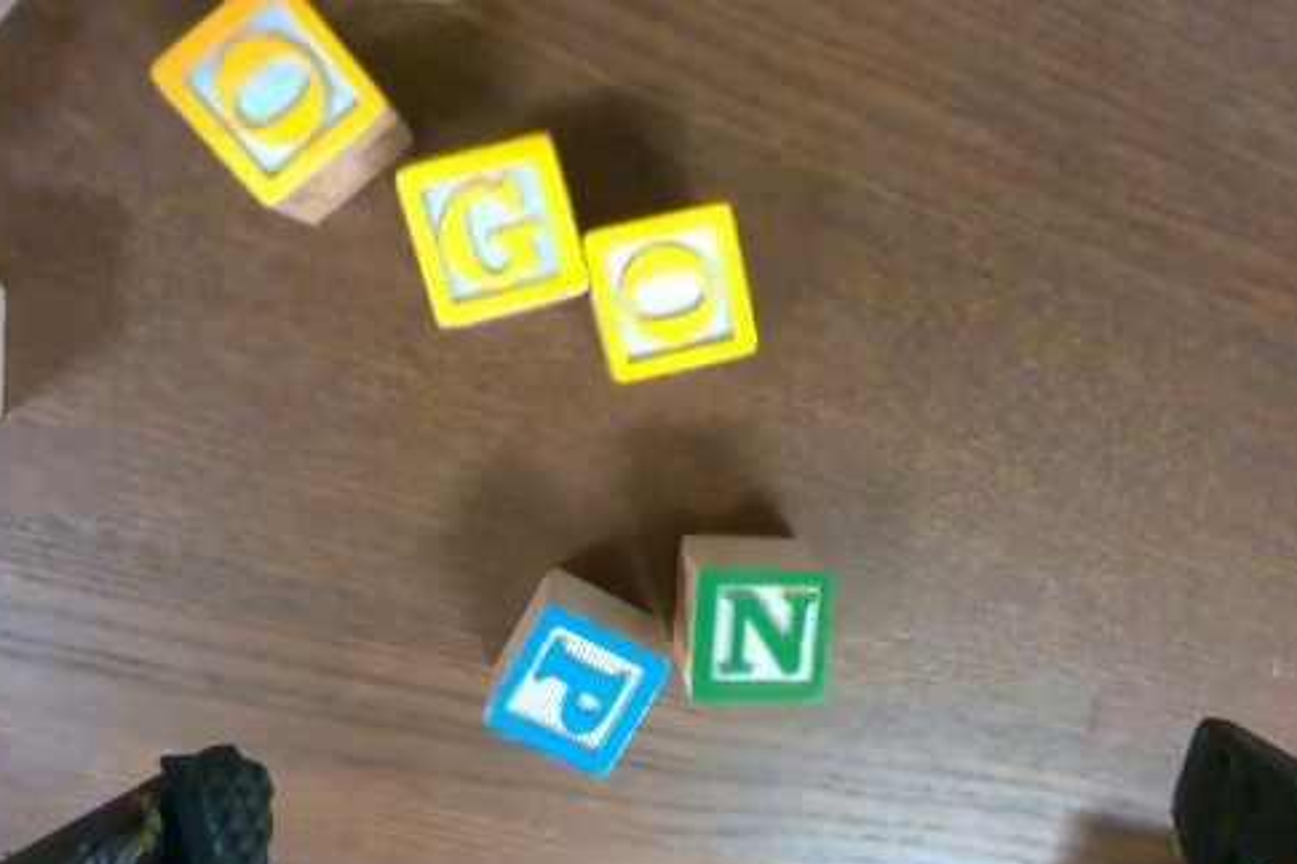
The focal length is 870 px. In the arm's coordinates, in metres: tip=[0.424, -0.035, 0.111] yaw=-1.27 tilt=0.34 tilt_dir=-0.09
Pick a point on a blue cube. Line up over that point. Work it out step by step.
Blue cube: at (576, 688)
Spot straight below the gripper: (626, 550)
Offset right in the image ≈ -0.012 m
Offset up in the image ≈ -0.023 m
Image right, in the arm's axes = (cos(yaw), sin(yaw)) = (cos(-1.27), sin(-1.27)) = (0.296, -0.955)
Image up, in the arm's axes = (-sin(yaw), cos(yaw)) = (0.955, 0.296)
Move = offset right × image right + offset up × image up = -0.012 × (0.296, -0.955) + (-0.023) × (0.955, 0.296) = (-0.026, 0.005) m
Goal = tip + move = (0.424, -0.035) + (-0.026, 0.005) = (0.398, -0.030) m
Distance to move = √((-0.026)² + 0.005²) = 0.026 m
Lined up to begin with (within 0.02 m)? 0.026 ≥ 0.02, so no
